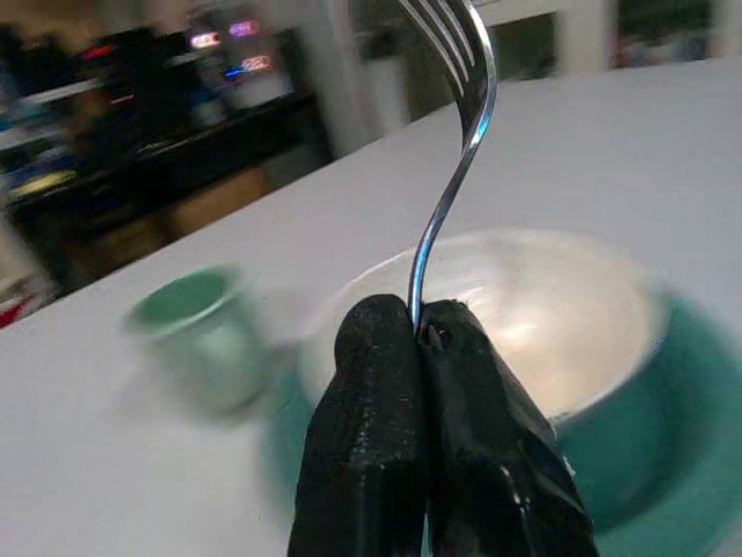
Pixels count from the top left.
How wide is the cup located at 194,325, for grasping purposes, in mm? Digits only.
64
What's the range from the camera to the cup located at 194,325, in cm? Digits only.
27.8
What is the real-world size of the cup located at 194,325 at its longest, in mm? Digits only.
100
